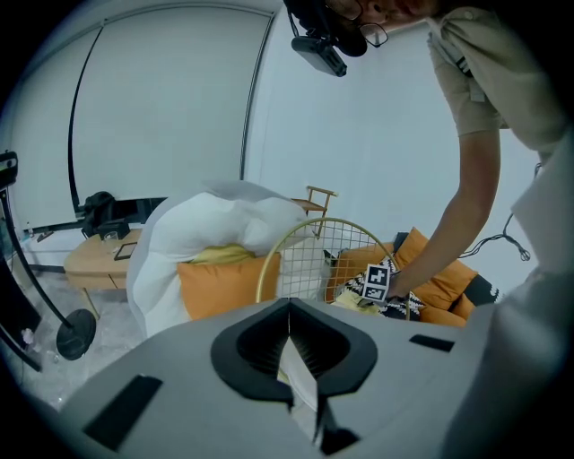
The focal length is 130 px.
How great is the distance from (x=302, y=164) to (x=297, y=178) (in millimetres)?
132

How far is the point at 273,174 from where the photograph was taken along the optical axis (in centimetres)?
102.9

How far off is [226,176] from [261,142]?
399 millimetres

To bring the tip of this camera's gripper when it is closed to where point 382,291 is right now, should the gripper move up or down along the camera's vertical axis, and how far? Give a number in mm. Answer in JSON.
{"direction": "down", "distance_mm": 123}

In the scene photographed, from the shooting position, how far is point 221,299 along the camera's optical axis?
37.6cm

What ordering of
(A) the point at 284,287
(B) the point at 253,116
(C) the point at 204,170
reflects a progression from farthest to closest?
(C) the point at 204,170 > (B) the point at 253,116 > (A) the point at 284,287

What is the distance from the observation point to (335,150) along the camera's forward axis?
3.748 feet

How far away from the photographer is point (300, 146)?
1000mm

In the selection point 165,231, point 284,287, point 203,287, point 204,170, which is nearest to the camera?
point 165,231

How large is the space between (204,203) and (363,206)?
1456 millimetres

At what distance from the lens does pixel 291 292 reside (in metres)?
0.601

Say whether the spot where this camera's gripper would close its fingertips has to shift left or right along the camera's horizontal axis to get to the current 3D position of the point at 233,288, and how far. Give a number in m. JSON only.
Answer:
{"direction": "left", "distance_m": 0.183}

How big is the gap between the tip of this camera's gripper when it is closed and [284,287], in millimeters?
534

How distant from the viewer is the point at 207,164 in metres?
0.909

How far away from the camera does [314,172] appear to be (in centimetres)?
117.5

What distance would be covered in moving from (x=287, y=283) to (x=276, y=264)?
121 millimetres

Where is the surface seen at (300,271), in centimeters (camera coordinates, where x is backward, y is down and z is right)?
(-59.9, 19.7, 5.5)

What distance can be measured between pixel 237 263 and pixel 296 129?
3.390 ft

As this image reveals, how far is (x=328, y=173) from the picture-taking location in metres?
1.242

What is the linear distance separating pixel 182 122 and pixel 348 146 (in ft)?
4.773

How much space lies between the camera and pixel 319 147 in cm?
107.0

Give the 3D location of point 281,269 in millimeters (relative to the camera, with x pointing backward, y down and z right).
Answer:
(-569, 179, -29)

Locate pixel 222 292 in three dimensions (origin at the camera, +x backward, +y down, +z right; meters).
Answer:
(-0.380, 0.205, -0.205)

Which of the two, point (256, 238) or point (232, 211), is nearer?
point (232, 211)

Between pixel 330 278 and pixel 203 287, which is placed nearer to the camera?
pixel 203 287

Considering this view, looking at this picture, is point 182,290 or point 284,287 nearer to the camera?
point 182,290

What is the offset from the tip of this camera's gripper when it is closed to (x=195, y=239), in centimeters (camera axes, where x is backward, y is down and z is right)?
(-24.6, -1.9, -28.1)
